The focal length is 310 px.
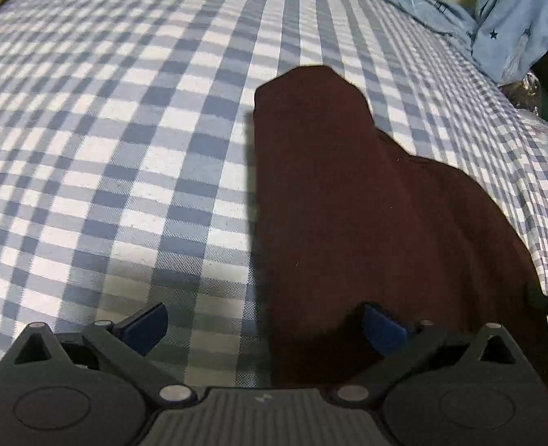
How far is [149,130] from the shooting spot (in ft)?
0.763

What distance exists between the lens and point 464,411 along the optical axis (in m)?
0.045

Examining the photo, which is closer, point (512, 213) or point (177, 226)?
point (177, 226)

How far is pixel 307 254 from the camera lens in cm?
16.9

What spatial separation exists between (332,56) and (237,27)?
0.138m

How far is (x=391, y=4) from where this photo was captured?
2.262ft

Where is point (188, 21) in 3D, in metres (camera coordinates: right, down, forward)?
(-0.111, -0.270, 0.327)

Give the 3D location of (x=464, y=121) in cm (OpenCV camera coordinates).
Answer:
(34.3, -18.3, 44.1)

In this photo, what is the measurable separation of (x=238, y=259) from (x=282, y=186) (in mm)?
59

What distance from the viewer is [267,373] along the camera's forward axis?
0.585 feet

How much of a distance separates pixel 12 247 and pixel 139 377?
183 mm

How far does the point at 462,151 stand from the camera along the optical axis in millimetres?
381

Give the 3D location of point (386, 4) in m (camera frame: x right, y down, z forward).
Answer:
(0.331, -0.636, 0.664)

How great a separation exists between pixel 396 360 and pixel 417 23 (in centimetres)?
94.1

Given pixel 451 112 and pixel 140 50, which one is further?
pixel 451 112

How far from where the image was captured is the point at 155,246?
0.193 metres

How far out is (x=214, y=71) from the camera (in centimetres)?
28.9

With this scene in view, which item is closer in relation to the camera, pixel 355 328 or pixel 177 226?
pixel 355 328

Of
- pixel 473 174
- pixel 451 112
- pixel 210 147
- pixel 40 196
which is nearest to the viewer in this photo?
pixel 40 196

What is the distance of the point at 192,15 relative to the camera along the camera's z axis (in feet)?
1.108

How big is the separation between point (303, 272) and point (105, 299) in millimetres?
126

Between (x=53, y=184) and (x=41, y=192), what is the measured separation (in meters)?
0.012

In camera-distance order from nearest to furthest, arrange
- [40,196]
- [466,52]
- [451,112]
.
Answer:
1. [40,196]
2. [451,112]
3. [466,52]
